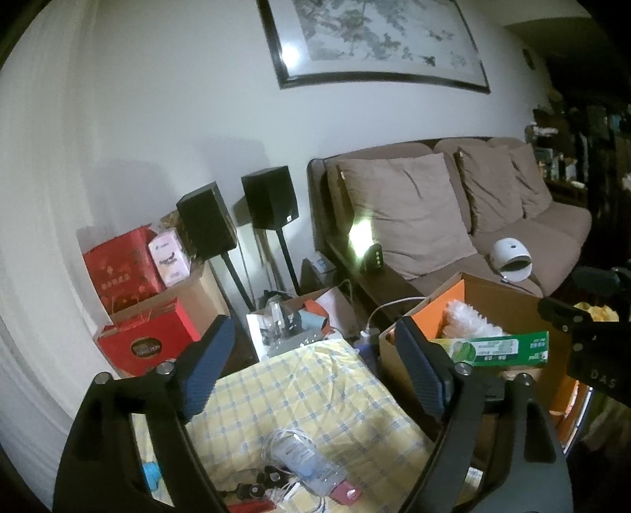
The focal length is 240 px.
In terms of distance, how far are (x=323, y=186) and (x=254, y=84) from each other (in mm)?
586

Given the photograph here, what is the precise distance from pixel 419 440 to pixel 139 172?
1.251m

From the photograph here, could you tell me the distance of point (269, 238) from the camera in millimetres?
1116

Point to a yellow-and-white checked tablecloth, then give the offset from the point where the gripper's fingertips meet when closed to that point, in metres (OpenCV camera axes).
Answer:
(300, 391), offset (-0.021, 0.190, 0.226)

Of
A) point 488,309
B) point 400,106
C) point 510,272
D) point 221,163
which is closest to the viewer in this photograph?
point 488,309

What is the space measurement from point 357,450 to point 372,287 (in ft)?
1.454

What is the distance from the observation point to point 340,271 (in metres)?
0.954

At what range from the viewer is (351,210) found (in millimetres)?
956

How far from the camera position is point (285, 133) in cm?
100.1

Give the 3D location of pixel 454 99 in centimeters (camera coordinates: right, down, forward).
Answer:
(94.9, -104.1, 118.2)

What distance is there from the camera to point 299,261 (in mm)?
1205

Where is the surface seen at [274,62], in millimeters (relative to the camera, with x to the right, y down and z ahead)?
(-182, -892, 867)

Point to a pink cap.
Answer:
[345,493]

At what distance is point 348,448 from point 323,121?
118.2 cm

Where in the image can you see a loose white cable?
[266, 449]

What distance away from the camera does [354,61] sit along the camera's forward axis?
0.957 metres

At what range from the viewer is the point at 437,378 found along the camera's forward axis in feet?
0.218

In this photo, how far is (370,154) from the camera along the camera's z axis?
984 millimetres

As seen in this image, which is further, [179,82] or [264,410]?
[179,82]

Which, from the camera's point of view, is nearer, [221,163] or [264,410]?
[264,410]
